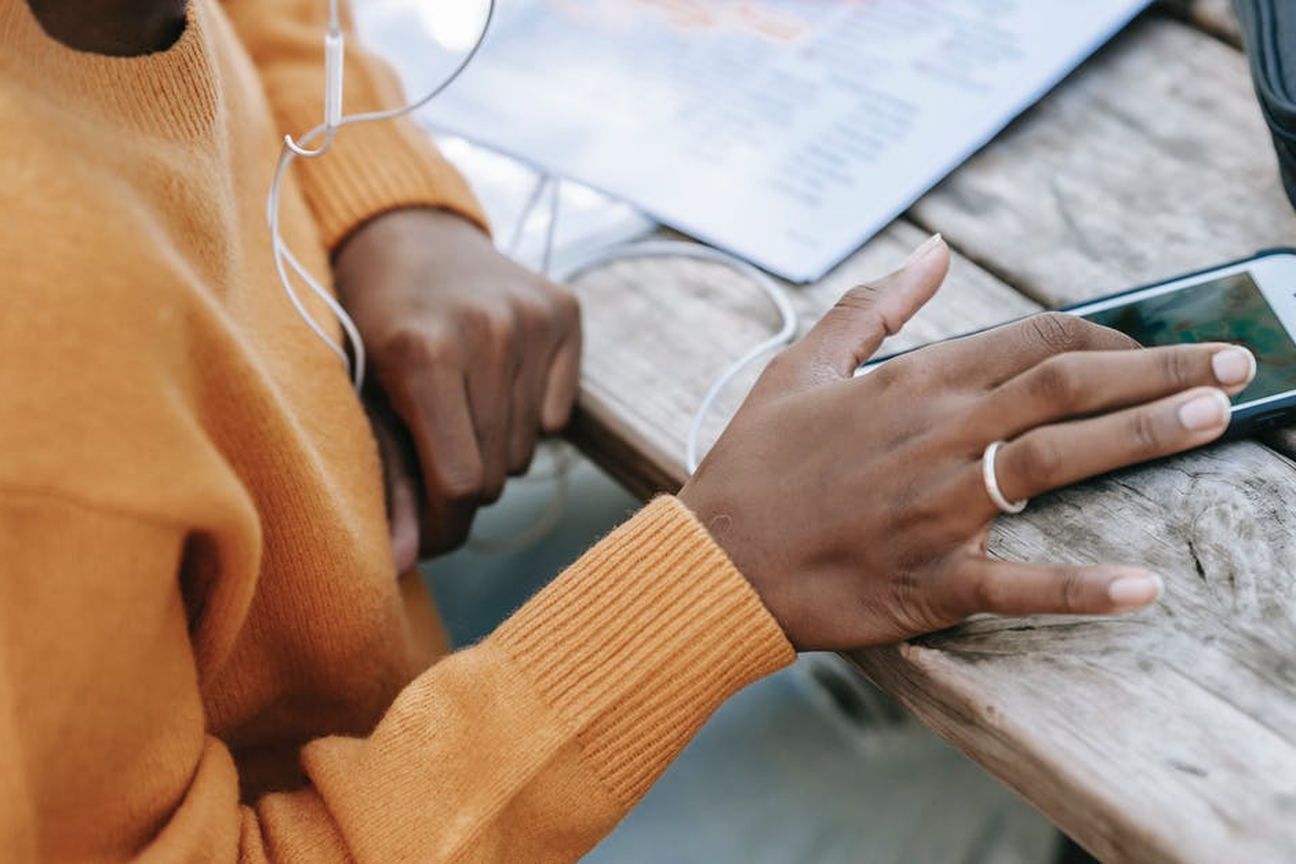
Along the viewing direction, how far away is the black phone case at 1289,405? Estimated at 50.4 cm.
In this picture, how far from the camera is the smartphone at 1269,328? Looks like 52.7 cm.
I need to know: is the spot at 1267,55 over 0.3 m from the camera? yep
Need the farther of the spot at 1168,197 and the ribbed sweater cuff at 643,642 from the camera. I think the spot at 1168,197.
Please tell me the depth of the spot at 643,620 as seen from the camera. About 50.2 cm.
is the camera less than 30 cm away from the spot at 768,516 nope
